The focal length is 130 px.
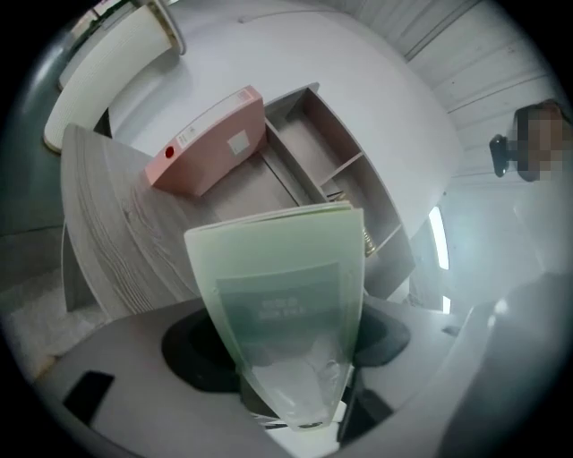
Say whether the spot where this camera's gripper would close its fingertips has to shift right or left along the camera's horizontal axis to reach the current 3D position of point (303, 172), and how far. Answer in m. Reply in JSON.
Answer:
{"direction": "right", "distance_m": 0.038}

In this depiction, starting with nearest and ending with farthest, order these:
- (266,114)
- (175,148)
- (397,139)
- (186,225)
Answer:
(175,148) → (186,225) → (266,114) → (397,139)

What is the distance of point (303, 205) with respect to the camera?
1.676 ft

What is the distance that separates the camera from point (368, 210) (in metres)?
0.550

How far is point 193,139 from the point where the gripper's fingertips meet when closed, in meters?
0.343

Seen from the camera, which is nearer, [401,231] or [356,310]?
[356,310]

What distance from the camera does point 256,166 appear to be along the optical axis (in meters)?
0.485

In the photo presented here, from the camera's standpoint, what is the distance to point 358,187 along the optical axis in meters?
0.534

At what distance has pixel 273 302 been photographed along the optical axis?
0.217 ft

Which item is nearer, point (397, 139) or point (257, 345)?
point (257, 345)

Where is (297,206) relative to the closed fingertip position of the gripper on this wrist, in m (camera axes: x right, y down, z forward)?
(0.028, -0.138, 0.411)

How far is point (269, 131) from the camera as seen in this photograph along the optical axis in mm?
370

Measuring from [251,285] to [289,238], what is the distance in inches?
1.24

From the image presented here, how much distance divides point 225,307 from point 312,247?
0.194 feet

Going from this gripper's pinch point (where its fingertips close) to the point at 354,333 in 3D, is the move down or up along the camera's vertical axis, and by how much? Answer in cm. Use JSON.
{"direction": "down", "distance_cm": 2.0}

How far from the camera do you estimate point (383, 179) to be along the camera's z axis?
21.90 inches

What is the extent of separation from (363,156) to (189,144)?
505 millimetres

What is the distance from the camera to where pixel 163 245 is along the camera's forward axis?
18.6 cm

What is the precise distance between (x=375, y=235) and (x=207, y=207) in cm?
66.6

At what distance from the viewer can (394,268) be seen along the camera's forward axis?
0.557 m

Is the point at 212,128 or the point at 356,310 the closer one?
the point at 356,310

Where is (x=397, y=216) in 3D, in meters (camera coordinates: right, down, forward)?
(0.412, -0.045, 0.432)

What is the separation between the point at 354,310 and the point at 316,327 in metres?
0.025

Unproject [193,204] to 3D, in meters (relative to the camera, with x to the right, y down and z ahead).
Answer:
(-0.302, -0.075, 0.376)

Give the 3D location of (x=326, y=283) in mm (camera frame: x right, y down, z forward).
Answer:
(19, 28, 65)

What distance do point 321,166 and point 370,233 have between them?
348mm

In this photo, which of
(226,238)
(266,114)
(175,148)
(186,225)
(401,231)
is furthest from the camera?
(401,231)
